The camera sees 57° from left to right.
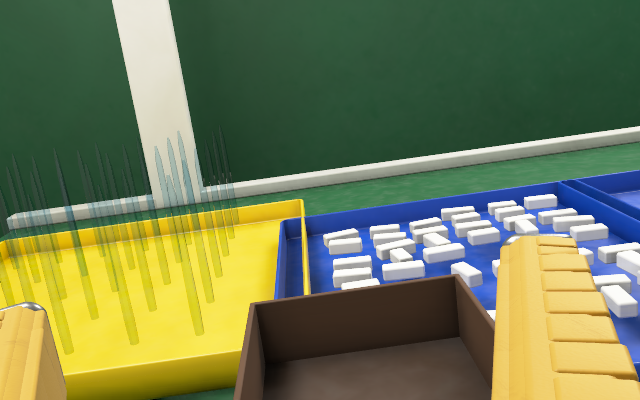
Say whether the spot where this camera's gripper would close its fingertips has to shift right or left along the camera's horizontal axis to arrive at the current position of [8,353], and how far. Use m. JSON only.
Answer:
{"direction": "left", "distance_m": 0.057}

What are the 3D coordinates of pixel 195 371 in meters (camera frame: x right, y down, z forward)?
(-0.177, 0.243, 0.841)

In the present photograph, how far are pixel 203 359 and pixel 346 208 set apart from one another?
93.0cm

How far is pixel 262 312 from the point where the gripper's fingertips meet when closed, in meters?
0.457

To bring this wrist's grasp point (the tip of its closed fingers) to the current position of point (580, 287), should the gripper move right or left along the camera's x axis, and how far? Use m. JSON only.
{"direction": "right", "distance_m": 0.064}

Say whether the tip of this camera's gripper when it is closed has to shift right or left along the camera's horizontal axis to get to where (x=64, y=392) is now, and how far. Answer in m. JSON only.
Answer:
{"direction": "left", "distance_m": 0.057}

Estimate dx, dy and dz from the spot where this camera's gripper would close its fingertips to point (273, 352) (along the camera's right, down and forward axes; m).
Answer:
(-0.038, 0.129, 0.458)

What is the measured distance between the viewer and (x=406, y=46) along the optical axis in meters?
2.304

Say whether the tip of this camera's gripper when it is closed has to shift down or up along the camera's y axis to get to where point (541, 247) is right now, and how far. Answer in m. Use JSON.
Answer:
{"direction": "up", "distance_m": 0.020}

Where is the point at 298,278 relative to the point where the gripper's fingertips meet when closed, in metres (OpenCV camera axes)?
(-0.033, 0.129, 1.046)

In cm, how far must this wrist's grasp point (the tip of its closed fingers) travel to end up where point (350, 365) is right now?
45.9

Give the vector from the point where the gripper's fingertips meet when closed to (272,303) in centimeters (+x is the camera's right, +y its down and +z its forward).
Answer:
(-3.8, 7.5, 44.5)

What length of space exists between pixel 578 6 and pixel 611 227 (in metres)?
1.402

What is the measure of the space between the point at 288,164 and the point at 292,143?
87 mm

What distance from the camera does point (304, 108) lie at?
2345mm

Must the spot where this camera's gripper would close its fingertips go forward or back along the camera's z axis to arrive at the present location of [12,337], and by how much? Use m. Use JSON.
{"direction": "back", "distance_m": 0.029}

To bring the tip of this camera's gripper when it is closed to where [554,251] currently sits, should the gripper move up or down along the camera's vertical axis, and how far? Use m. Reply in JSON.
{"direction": "up", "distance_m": 0.019}

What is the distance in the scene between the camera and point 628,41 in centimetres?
233.6

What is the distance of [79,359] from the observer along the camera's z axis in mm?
989

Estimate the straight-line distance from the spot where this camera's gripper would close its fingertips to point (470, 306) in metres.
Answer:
0.431
